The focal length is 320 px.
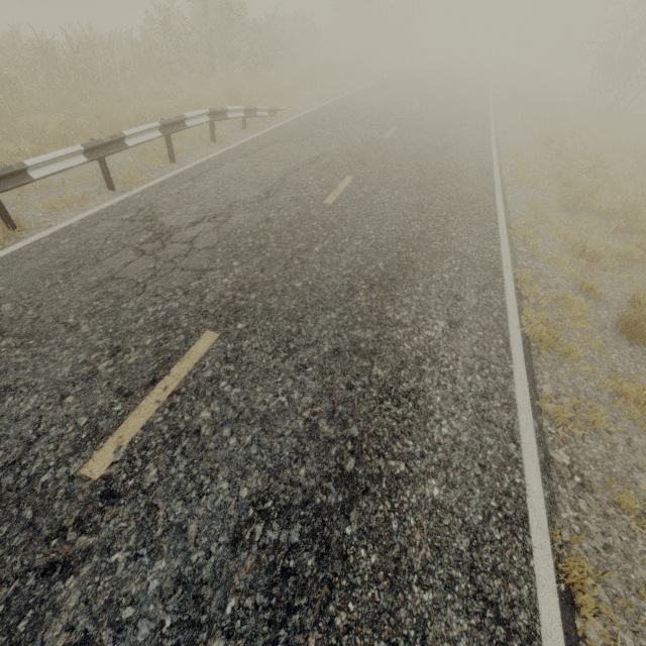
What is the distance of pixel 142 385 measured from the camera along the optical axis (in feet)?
10.6

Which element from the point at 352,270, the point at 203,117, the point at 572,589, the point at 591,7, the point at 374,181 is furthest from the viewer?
the point at 591,7

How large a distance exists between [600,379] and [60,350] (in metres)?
6.57

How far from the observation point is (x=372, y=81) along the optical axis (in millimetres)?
21531

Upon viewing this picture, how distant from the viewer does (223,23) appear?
15422 millimetres

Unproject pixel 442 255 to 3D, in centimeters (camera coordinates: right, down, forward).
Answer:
(213, -119, 575)

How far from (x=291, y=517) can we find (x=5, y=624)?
1.80 meters

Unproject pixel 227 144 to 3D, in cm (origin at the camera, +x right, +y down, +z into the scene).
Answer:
(-279, -521, 945)

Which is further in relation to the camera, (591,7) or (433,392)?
(591,7)

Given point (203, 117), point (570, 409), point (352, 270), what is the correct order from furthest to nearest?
1. point (203, 117)
2. point (352, 270)
3. point (570, 409)

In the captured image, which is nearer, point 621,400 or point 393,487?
point 393,487

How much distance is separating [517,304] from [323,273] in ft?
10.1

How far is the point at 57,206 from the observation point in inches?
231

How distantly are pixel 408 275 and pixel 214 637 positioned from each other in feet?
15.2

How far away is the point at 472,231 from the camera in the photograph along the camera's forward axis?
6.62 meters

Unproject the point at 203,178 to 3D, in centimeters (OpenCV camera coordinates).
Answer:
(-265, -321, 715)

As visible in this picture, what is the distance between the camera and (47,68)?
10406 millimetres

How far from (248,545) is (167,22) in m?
19.8

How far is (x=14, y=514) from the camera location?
2359mm

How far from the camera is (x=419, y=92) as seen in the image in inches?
729

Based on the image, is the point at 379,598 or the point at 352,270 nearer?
the point at 379,598

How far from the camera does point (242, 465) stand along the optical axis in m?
2.78

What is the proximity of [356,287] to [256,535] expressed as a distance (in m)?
3.31
